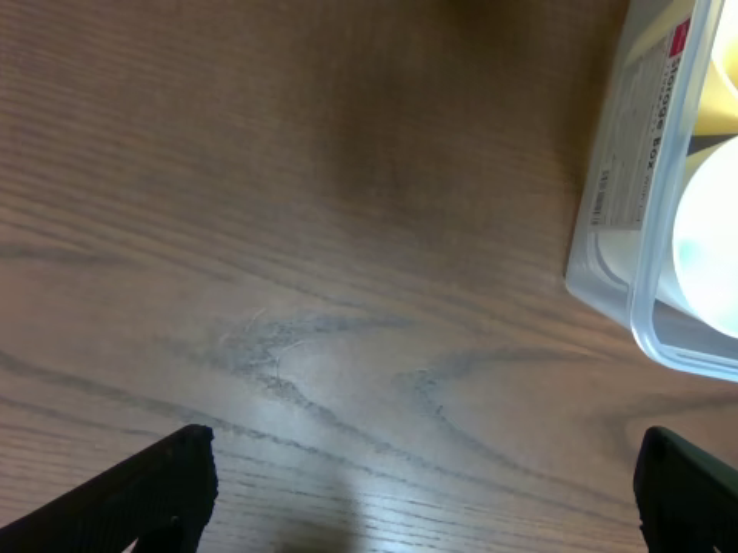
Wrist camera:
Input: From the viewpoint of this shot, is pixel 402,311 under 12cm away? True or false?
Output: False.
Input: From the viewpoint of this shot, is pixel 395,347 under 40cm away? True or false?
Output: True.
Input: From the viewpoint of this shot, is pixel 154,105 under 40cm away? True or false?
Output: True.
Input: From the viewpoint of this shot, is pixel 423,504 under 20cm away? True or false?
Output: False.
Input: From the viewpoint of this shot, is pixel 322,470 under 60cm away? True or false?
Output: True.
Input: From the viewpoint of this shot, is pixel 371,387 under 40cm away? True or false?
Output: True.
